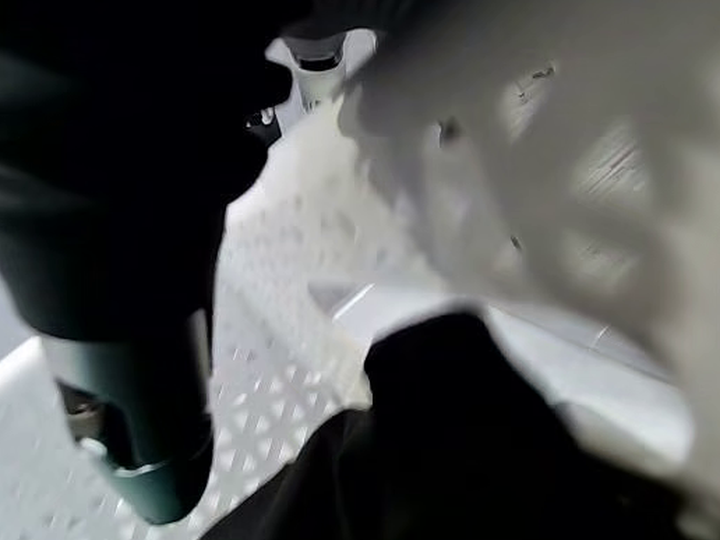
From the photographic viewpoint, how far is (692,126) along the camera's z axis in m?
0.079

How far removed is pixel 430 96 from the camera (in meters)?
0.080

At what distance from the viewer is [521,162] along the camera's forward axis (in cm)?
7.4

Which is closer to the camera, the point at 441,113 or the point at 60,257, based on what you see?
the point at 60,257

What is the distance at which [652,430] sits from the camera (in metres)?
0.089

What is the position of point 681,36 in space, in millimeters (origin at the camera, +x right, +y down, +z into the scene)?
(55, -40, 75)

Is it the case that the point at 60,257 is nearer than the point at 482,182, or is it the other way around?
the point at 60,257

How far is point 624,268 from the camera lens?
0.095 m

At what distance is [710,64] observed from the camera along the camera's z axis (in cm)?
7.5

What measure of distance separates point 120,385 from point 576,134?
0.083m

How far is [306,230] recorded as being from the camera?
0.119m

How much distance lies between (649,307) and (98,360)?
0.105 meters

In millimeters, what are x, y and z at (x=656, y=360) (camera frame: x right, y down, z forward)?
(62, 19, 93)

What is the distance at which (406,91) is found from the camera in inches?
3.22

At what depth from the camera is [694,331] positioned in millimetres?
86

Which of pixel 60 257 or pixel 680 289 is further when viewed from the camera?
pixel 680 289

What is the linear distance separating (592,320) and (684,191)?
0.103ft

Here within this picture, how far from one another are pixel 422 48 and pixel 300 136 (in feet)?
0.112

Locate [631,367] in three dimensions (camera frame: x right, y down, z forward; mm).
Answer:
(59, 21, 98)
